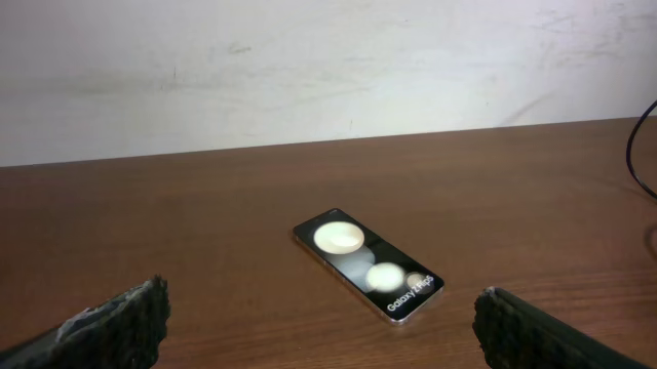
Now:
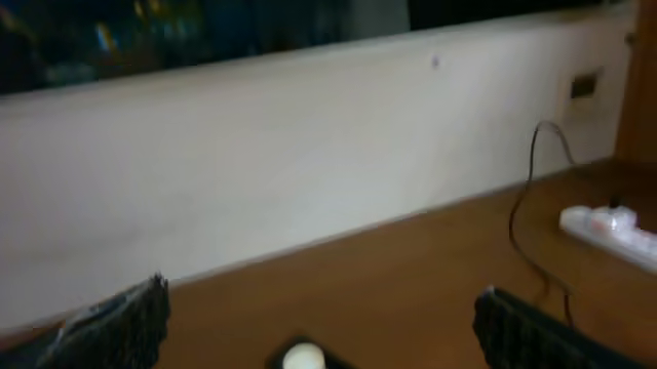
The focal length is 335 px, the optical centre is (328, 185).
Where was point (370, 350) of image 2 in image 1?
[419, 227]
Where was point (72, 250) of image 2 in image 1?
[105, 73]
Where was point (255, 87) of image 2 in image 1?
out of view
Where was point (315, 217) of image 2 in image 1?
[373, 94]
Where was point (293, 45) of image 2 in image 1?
out of view
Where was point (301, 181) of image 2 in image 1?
[366, 43]
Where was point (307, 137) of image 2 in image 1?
out of view
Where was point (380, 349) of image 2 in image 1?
[432, 228]
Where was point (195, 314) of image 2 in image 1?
[225, 167]
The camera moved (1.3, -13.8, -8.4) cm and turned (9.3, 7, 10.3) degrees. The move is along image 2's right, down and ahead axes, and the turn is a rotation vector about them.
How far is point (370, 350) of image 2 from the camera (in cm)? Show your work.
Match in image 1: (419, 227)
Lens distortion: small
Corrected for the turn = (419, 227) rotated by (-9.3, -7, -10.3) degrees = (389, 268)
Disparity in y = 268 − 350 = -82 px
Pixels from centre = 268 − 185 = 83 px
Depth = (focal length × move down − pixels from centre × move ahead) / disparity = (335 × (-13.8) − 83 × (-8.4)) / (-82) = (-4623 − (-697.2)) / (-82) = -3925.8 / (-82) = 47.9 cm
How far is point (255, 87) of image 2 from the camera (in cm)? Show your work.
Match in image 1: out of view, so can't triangulate
Depth ≈ 59.3 cm
